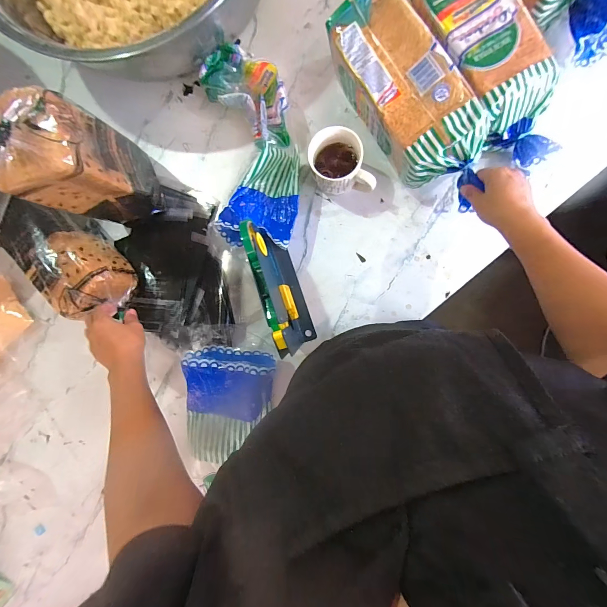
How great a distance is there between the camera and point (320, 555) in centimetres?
16.5

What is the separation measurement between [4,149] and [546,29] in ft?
2.735

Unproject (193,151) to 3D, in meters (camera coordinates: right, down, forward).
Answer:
(-0.221, -0.307, 0.598)

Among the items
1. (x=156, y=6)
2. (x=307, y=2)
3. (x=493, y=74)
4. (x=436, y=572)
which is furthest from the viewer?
(x=307, y=2)

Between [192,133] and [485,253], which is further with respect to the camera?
[192,133]

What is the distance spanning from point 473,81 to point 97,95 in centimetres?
71.3

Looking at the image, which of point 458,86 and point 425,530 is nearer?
point 425,530

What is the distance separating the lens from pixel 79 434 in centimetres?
63.9

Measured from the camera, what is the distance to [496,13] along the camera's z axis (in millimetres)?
418

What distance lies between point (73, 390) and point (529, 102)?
3.213ft

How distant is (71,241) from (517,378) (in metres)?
0.644

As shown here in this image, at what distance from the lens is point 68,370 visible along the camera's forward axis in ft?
2.074

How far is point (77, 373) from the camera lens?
0.639 metres

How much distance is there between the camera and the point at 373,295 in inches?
21.71

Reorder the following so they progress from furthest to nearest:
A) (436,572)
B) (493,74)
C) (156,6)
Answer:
(156,6)
(493,74)
(436,572)

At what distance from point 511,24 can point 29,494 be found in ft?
4.025

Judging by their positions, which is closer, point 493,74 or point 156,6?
point 493,74

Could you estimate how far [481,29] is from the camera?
0.421 metres

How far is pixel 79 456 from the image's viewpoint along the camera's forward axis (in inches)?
24.85

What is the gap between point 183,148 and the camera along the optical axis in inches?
23.60

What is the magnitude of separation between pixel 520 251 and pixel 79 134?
608 mm

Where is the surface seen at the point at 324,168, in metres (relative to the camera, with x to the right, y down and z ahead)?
(0.037, -0.233, 0.509)

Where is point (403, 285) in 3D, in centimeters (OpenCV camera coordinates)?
(18.2, -3.3, 54.0)
